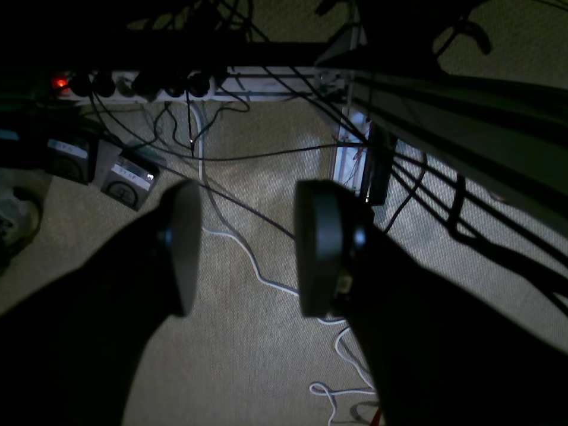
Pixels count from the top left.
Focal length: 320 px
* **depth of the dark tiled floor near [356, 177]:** Dark tiled floor not visible.
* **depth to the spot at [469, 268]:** 769 mm.
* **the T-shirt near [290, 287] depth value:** No T-shirt in view.
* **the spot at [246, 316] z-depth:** 795 mm.
